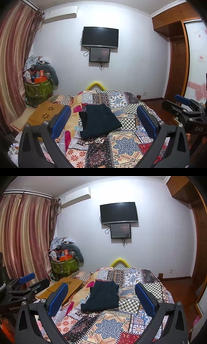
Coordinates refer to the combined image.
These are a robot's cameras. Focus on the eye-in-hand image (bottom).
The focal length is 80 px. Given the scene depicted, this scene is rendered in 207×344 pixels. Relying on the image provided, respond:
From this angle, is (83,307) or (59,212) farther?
(59,212)

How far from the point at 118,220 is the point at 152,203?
35.68 inches

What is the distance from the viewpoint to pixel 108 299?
0.48 meters

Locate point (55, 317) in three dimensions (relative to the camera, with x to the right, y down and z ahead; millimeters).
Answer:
(-325, 401, 401)

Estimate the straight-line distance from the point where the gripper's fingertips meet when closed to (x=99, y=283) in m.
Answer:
0.57

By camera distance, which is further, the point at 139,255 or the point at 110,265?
the point at 110,265

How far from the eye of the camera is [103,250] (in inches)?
67.17

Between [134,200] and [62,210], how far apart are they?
1873 mm

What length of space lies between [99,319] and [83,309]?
178 mm

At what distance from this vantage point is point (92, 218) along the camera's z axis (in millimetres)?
1573

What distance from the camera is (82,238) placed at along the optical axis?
177.1 centimetres

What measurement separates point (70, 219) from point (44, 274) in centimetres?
146.6

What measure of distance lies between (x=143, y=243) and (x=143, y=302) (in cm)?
160.2

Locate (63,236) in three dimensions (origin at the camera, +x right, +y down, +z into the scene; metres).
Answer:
(-1.014, -0.687, 1.920)

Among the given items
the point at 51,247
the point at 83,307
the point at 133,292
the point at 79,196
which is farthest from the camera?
the point at 51,247

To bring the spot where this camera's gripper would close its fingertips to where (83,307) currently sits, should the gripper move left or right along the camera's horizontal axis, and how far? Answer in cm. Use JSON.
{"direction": "left", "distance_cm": 12.4}

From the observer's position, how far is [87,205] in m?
1.50

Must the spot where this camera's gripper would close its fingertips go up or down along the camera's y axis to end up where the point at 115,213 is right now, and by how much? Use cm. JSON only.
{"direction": "up", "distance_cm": 97.1}

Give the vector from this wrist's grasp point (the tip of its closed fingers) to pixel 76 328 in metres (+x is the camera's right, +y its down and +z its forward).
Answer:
(-0.130, 0.321, 0.174)

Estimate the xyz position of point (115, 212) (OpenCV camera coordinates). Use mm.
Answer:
(275, -972, 1325)

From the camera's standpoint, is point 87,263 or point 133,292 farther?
point 87,263

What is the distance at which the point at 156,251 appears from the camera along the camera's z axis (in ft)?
4.45

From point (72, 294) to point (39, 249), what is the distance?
1.42 meters

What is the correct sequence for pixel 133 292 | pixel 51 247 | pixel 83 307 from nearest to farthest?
pixel 83 307 < pixel 133 292 < pixel 51 247

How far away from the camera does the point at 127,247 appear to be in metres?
1.53

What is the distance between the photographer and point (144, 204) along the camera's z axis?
114.1 centimetres

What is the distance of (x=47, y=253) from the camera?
1639mm
